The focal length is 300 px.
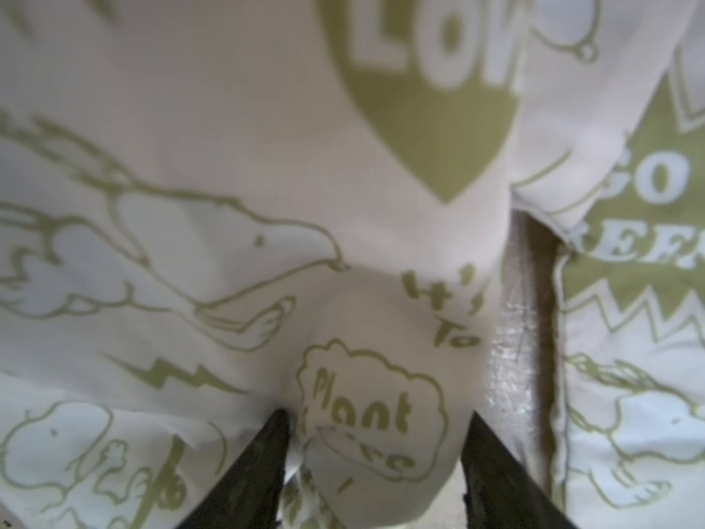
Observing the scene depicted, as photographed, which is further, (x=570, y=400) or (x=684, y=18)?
(x=570, y=400)

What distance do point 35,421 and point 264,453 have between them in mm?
72

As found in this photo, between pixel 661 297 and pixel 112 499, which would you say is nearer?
pixel 661 297

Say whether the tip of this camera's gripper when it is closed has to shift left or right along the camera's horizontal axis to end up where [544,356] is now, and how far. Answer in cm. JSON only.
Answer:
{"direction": "right", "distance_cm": 4.9}

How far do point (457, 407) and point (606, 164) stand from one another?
62mm

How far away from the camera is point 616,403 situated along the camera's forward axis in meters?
0.082

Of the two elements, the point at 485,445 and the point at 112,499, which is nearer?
the point at 485,445

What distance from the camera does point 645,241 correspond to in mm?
68

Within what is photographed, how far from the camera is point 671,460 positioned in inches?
3.27

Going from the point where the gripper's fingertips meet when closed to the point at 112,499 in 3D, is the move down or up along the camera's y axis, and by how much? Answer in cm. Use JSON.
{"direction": "down", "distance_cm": 1.9}

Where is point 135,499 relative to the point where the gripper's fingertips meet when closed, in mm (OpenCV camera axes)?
(-74, 19, 3)

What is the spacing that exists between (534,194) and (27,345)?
131 mm

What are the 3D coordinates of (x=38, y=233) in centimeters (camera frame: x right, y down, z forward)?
(-6.9, -0.6, 7.1)

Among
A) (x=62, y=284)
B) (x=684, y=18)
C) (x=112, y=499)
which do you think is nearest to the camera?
(x=684, y=18)

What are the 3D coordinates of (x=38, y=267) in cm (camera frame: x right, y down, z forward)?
(-7.2, 0.1, 7.4)

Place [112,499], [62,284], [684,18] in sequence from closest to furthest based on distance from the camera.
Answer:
1. [684,18]
2. [62,284]
3. [112,499]

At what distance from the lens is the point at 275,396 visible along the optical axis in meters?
0.087

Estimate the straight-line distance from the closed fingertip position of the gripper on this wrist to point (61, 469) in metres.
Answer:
0.096

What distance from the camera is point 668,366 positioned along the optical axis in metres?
0.077

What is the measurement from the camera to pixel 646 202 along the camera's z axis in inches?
2.51

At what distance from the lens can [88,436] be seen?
96 millimetres

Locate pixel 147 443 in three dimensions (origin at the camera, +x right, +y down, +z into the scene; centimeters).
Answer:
(-6.3, 5.2, 9.7)

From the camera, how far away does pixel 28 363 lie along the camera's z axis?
85 mm

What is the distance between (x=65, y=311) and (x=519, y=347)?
12.1 cm

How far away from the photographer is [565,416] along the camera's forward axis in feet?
0.282

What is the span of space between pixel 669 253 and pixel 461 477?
8.7 centimetres
